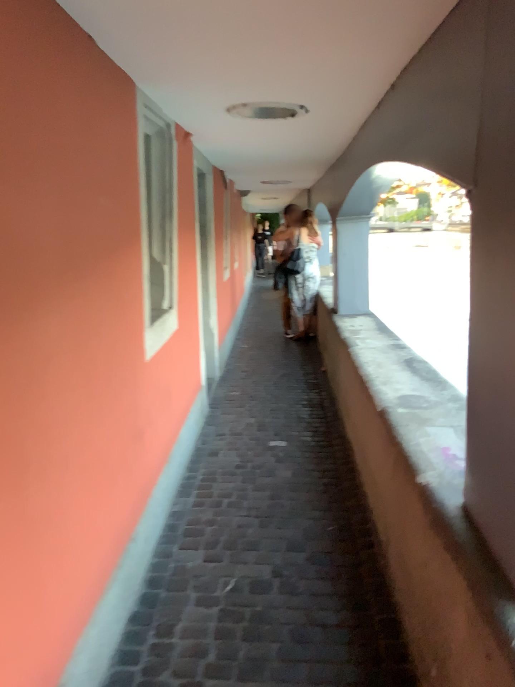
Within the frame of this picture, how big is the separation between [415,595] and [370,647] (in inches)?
11.2

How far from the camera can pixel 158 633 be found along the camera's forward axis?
1.95 m

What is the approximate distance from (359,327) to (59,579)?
10.4 feet

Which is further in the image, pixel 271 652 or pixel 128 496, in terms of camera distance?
pixel 128 496

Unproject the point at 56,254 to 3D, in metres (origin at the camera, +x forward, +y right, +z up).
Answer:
(1.48, -0.52, 0.21)

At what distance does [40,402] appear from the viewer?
1374 millimetres

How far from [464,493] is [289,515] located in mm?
1337

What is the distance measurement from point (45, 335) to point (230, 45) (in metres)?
1.11

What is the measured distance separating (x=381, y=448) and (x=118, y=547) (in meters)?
1.18

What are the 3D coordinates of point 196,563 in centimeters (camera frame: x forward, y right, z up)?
(237, -25, -95)

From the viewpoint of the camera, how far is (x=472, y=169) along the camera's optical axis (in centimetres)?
142

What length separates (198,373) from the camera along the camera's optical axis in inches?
165

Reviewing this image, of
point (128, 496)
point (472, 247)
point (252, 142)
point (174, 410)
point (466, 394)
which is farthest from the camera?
point (252, 142)

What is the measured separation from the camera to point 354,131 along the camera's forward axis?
3.26 metres

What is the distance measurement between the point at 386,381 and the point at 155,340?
116 cm

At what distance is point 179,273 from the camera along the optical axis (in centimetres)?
347

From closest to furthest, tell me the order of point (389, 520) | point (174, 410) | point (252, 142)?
point (389, 520) < point (174, 410) < point (252, 142)

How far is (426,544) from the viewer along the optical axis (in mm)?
1660

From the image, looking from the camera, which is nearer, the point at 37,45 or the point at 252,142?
the point at 37,45

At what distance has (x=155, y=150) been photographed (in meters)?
2.76

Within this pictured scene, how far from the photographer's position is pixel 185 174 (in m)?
3.51

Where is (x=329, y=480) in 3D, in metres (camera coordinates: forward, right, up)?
(3.13, 0.40, -0.79)

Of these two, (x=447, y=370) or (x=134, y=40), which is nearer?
(x=134, y=40)
